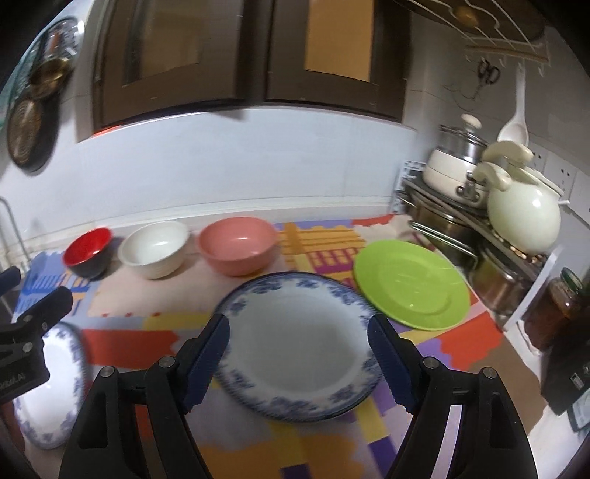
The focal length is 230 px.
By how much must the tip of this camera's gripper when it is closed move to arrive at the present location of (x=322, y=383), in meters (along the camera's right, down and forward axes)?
(0.024, 0.100, 0.082)

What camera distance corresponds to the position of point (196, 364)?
2.77 inches

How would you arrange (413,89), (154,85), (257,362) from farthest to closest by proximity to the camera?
(413,89) → (154,85) → (257,362)

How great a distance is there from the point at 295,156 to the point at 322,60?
0.240 metres

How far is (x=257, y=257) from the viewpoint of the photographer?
11.96 inches

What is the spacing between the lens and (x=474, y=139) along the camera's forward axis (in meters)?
0.297

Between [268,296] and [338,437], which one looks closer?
[338,437]

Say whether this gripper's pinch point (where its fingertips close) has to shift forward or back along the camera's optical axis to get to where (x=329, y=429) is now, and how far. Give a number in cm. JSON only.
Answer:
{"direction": "forward", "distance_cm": 4.1}

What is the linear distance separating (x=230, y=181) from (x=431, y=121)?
0.491 m

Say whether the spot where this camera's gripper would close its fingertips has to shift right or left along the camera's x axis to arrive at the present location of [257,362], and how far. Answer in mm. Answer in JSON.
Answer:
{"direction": "left", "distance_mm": 46}

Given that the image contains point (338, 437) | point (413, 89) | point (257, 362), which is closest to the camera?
point (338, 437)

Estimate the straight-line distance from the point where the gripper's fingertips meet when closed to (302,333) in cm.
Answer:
15.1

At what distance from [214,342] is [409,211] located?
0.497 meters

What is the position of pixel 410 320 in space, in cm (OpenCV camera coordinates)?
(14.9, 8.9, 26.8)

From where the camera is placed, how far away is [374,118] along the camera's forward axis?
16.26 inches

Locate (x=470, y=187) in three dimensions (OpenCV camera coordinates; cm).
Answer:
(31.7, -12.2, 31.9)

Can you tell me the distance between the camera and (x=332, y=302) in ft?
0.994

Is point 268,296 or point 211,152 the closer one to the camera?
point 268,296

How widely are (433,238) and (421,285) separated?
111 mm

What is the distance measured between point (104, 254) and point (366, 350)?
42.3 cm

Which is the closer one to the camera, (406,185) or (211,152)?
(211,152)

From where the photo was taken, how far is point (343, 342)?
257mm

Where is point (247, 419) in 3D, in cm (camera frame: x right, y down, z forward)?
(-4.9, 16.0, 17.4)

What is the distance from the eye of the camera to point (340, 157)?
43.4 cm

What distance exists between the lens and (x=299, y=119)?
1.206ft

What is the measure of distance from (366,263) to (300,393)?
236mm

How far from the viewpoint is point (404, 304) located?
12.12 inches
